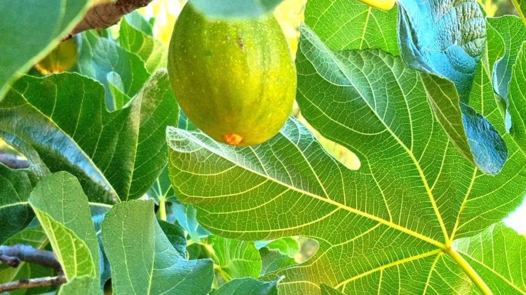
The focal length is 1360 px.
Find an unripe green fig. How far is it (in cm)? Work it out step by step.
Location: (231, 76)
Edge pixels: (180, 12), (277, 131)
Span in pixels = sqrt((277 - 180)**2 + (131 - 12)**2) = 154 px
Real span ~ 5.8 cm
Depth = focal length * real span / span in pixels = 1360 * 5.8 / 154 = 51.2 cm
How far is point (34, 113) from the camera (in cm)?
66.7
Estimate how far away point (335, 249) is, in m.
0.69
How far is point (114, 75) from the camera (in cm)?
82.0
